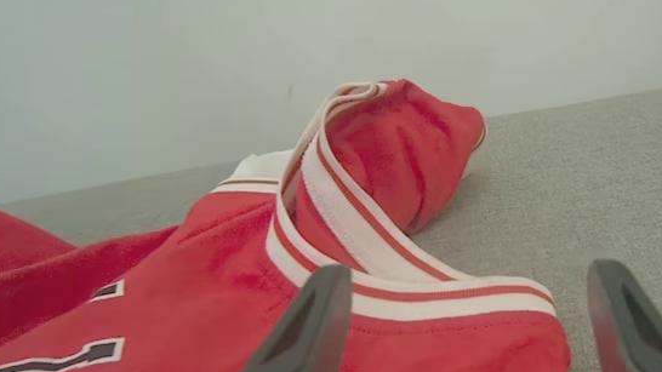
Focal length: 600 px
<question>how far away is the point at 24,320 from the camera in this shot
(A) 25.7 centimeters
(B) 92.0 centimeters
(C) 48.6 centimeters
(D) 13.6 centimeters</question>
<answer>(A) 25.7 centimeters</answer>
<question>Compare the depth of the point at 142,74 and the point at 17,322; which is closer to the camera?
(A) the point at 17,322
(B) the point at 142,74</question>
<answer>(A) the point at 17,322</answer>
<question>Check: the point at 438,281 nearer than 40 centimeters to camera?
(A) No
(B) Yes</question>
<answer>(B) Yes</answer>
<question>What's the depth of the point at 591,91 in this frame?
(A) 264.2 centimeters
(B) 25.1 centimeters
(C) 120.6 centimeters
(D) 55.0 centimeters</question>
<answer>(D) 55.0 centimeters</answer>
